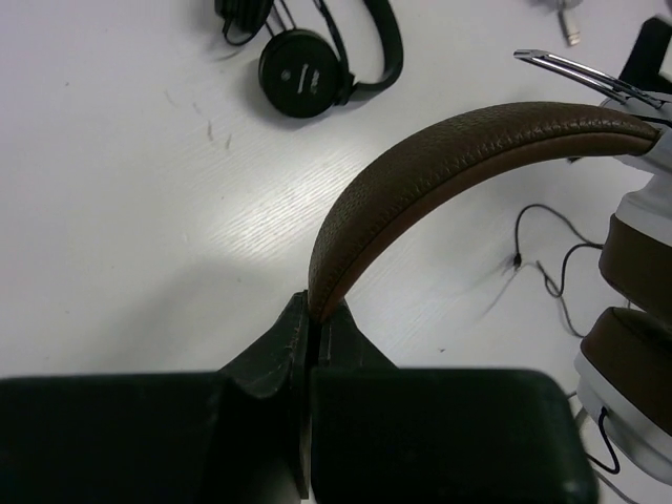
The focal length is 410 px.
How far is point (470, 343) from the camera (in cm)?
43.0
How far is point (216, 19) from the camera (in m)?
0.350
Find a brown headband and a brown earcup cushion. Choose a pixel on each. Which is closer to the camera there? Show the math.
Brown headband: at (463, 151), depth ≈ 10.0 cm
Brown earcup cushion: at (626, 345), depth ≈ 15.2 cm
Comparison: 10.0 < 15.2
Closer to the camera: brown headband
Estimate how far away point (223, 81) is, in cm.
34.8
